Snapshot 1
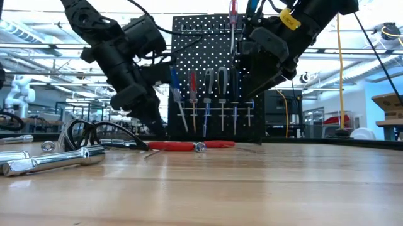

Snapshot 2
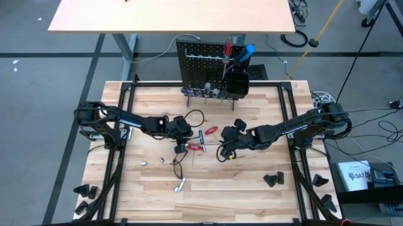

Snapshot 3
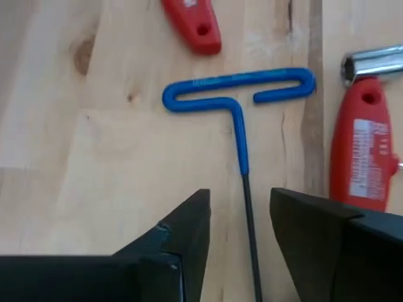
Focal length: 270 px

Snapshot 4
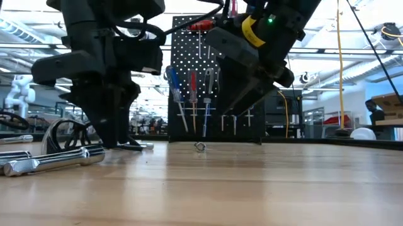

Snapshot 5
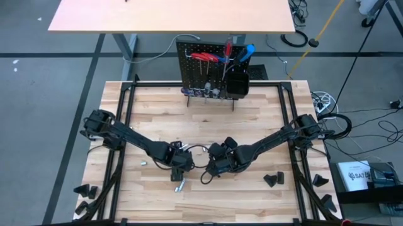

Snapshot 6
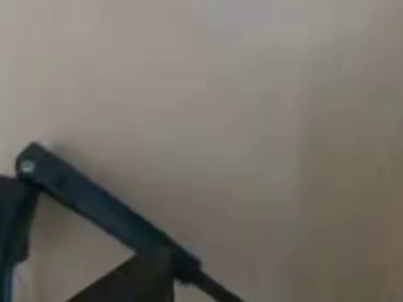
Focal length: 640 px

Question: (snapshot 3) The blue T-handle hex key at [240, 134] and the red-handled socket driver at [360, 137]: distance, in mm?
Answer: 54 millimeters.

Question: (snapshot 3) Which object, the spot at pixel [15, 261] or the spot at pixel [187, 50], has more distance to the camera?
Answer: The spot at pixel [187, 50].

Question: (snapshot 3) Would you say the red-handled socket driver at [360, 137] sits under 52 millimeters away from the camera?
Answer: No.

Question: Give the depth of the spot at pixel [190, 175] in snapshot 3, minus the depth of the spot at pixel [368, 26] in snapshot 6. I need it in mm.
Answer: 21 millimeters.

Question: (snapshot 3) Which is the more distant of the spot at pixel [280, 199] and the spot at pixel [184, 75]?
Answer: The spot at pixel [184, 75].

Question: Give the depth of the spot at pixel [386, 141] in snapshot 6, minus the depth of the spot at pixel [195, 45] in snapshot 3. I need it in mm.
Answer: -26 millimeters.

